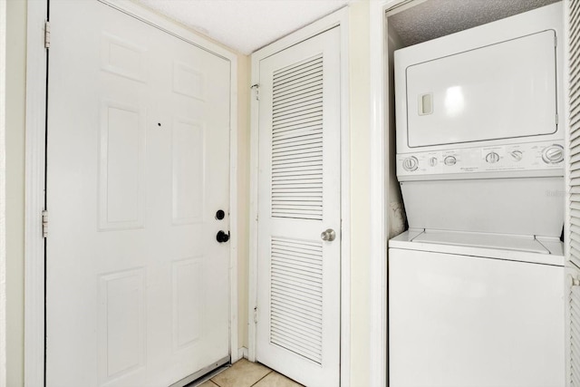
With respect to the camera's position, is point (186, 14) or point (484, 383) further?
point (186, 14)

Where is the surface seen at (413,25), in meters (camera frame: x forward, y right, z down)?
(1.69, 0.74, -1.00)

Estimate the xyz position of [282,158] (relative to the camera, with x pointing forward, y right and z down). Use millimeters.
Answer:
(1916, -52, -239)

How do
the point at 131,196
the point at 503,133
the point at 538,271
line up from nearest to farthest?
the point at 538,271 → the point at 503,133 → the point at 131,196

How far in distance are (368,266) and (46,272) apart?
1523 millimetres

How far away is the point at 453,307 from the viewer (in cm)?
120

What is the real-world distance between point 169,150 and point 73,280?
2.66 ft

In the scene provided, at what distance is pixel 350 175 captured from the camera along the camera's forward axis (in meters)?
1.61

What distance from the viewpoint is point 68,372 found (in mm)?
1313

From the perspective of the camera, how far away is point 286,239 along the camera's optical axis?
6.21ft

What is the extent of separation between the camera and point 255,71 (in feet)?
6.86

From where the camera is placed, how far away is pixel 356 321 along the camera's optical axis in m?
1.56

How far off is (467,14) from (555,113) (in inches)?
31.8

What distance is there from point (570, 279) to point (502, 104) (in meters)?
0.73

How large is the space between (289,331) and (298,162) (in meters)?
1.11

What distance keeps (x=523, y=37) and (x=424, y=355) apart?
144cm

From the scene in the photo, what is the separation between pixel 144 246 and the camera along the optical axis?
158 cm

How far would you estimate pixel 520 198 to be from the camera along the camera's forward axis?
127cm

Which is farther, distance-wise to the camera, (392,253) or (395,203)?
(395,203)

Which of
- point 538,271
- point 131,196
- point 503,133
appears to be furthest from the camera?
point 131,196

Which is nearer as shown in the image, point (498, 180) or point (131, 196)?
point (498, 180)

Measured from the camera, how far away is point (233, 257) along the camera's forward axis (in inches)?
80.2

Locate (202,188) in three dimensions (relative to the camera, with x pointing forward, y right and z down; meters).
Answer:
(1.86, -0.57, -0.04)
